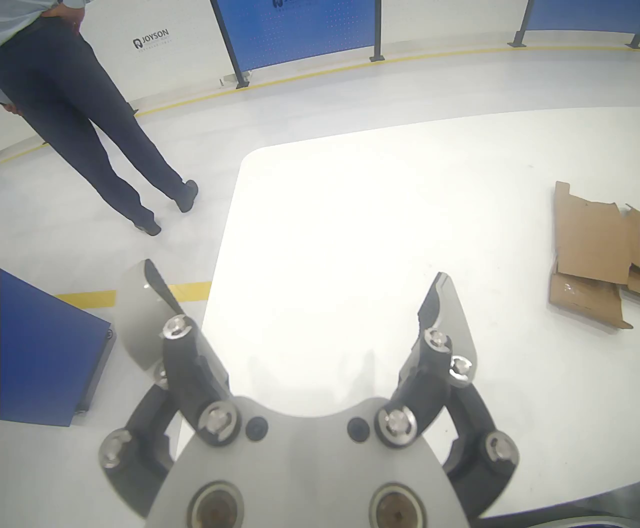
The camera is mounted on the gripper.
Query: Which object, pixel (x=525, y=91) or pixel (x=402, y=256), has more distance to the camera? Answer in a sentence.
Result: Between pixel (x=525, y=91) and pixel (x=402, y=256), the one lying at greater depth is pixel (x=525, y=91).
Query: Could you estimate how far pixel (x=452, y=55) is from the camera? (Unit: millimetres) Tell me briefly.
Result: Pixel (x=452, y=55) lies at roughly 2186 mm from the camera.
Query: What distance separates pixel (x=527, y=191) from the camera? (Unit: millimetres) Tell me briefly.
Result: The scene depth at pixel (x=527, y=191) is 349 mm.
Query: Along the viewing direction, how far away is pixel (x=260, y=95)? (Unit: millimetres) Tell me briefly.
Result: Measured from the camera, pixel (x=260, y=95) is 2384 mm away.
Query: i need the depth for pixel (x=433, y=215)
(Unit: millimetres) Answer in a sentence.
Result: From the viewpoint of this photo, pixel (x=433, y=215) is 354 mm away.
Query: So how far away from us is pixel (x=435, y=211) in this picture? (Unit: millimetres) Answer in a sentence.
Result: In this image, the depth of pixel (x=435, y=211) is roughly 356 mm.
